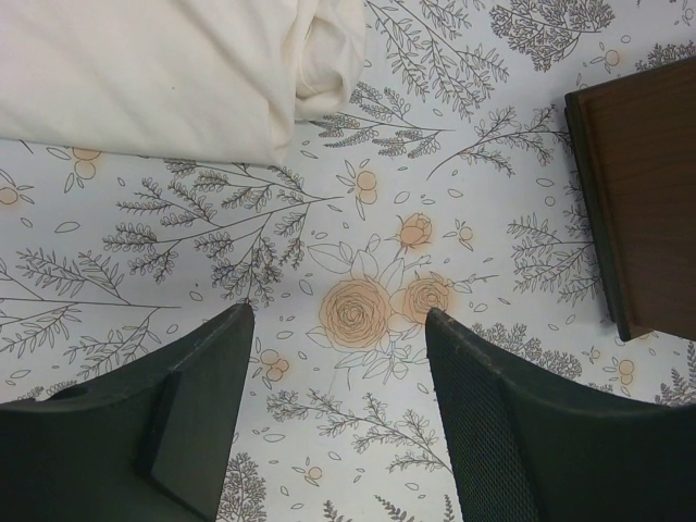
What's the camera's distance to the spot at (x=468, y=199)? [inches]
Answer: approx. 9.4 inches
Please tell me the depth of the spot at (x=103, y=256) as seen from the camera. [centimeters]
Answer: approx. 21.0 centimeters
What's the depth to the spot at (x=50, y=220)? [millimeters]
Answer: approx. 204 millimeters
